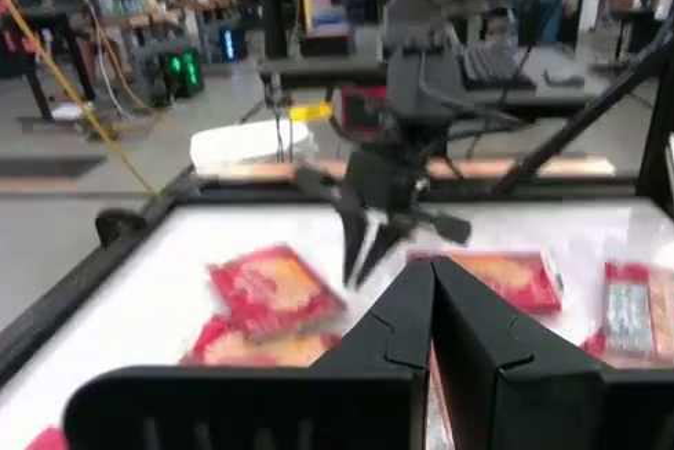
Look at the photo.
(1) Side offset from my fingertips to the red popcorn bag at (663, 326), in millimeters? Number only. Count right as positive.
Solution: 236
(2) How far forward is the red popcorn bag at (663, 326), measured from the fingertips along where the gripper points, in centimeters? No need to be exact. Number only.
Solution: 24
